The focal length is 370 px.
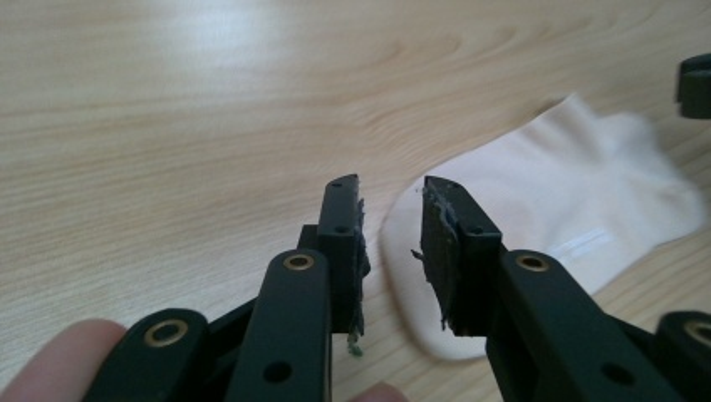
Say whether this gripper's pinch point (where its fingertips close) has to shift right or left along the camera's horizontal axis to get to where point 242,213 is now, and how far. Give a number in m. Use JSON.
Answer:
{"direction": "left", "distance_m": 0.050}

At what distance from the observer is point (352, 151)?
157 mm

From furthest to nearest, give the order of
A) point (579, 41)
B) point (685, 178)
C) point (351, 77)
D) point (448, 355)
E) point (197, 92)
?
point (579, 41)
point (685, 178)
point (351, 77)
point (197, 92)
point (448, 355)

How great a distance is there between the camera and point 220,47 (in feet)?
0.55

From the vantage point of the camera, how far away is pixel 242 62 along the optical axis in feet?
0.55

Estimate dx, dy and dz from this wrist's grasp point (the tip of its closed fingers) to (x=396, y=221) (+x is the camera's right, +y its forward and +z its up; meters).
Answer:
(0.007, 0.032, -0.001)

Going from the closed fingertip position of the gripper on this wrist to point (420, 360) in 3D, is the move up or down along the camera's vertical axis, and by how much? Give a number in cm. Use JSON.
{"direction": "down", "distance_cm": 4.6}

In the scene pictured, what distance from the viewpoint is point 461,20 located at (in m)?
0.23

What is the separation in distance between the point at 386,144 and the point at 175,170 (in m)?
0.09

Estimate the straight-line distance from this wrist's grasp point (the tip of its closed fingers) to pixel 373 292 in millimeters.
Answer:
30

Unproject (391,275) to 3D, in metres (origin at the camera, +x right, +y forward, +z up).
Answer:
(0.013, 0.134, -0.027)

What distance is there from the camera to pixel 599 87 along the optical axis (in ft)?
0.76

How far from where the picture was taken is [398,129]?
170mm

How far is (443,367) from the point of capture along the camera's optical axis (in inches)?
4.83

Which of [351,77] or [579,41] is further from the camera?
[579,41]

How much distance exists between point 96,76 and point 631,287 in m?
0.24

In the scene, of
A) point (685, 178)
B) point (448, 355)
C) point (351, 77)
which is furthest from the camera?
point (685, 178)

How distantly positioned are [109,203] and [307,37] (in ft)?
0.40

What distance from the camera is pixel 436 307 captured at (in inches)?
5.22

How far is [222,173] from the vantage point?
0.14 metres

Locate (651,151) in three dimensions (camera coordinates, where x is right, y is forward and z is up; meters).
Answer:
(0.174, 0.212, 0.029)

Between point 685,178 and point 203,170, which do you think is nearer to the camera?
point 203,170

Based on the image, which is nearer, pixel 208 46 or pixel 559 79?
pixel 208 46

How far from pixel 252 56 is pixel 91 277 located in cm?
11.4

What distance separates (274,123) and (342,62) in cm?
5.4

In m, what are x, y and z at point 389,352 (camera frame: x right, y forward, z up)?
(0.011, 0.121, -0.050)
